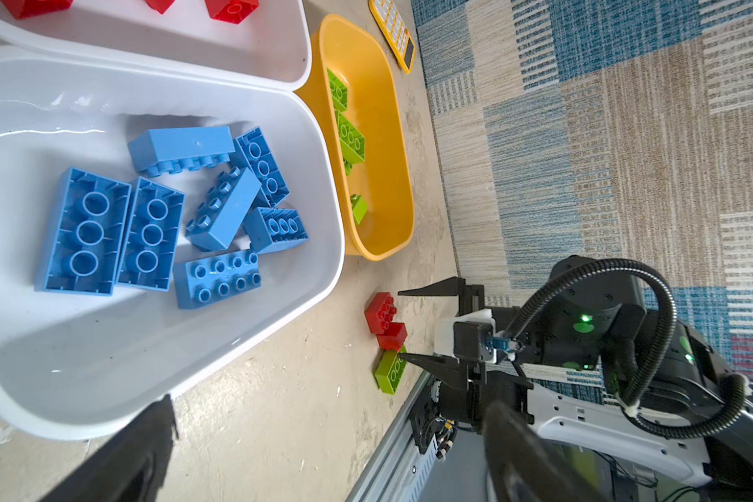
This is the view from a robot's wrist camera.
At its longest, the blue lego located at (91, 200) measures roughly 6.4 cm.
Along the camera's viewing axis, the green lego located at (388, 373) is 43.5 cm out.
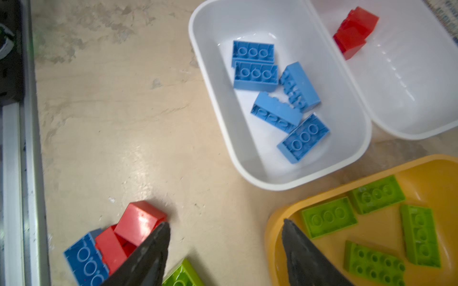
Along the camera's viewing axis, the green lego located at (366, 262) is 19.3 cm out.
